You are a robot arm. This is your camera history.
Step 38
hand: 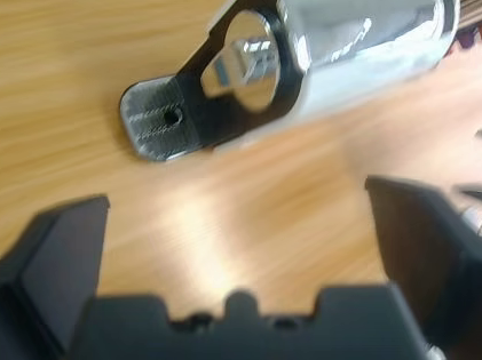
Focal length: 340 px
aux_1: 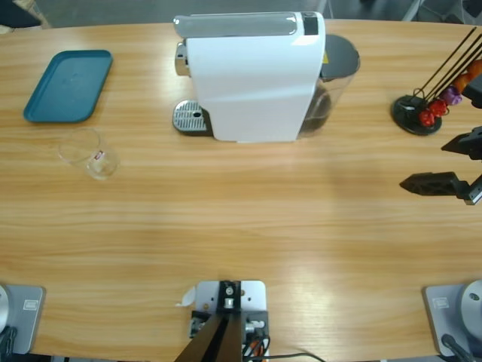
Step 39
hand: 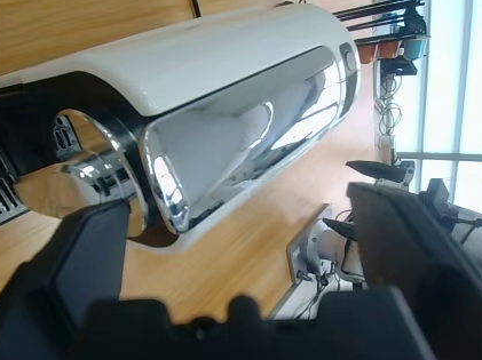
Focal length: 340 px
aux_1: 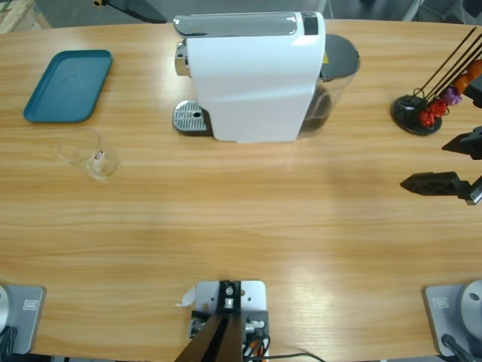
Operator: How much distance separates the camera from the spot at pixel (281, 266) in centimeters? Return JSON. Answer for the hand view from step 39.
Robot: {"estimate_cm": 66.2}
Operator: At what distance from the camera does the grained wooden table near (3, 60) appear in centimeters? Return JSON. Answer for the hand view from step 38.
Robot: {"estimate_cm": 32.4}
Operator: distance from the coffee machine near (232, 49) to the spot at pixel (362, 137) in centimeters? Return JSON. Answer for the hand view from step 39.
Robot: {"estimate_cm": 82.7}
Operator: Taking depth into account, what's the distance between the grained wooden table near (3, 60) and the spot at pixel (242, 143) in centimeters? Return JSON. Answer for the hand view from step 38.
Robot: {"estimate_cm": 23.9}
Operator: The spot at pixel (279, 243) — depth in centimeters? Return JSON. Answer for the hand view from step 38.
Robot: {"estimate_cm": 47.5}
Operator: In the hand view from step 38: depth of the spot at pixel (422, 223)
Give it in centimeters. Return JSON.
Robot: {"estimate_cm": 8.9}
